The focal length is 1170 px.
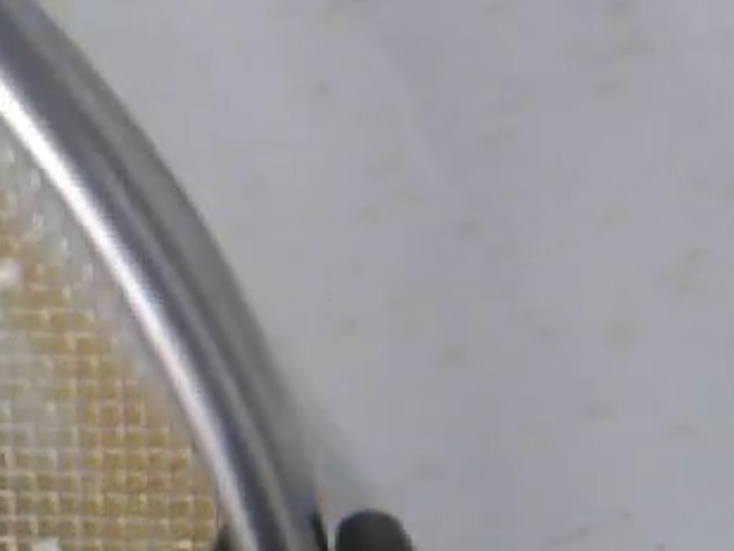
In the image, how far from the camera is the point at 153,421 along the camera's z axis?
142 millimetres

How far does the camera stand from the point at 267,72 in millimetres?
173

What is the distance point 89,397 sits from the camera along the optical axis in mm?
143

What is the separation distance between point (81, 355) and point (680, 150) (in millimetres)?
90

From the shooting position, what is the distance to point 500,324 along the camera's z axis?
0.568 feet

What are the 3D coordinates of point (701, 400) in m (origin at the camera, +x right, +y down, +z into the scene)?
(0.048, 0.018, 0.173)

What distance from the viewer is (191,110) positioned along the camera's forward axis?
0.569ft

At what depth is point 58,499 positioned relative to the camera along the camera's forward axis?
14.4 centimetres

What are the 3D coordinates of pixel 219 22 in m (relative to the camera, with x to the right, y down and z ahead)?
(-0.022, -0.037, 0.173)

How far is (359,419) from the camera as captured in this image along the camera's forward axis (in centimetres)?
17.4

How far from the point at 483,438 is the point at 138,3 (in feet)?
0.268

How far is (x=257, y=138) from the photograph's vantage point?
173mm

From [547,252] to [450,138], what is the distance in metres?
0.022

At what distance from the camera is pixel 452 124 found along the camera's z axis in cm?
17.3

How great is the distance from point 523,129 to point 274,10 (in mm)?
40

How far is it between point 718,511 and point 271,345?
0.069 metres

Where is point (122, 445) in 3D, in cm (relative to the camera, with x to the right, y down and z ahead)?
(-3.0, 2.1, 14.3)

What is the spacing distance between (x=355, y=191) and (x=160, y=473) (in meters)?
0.054
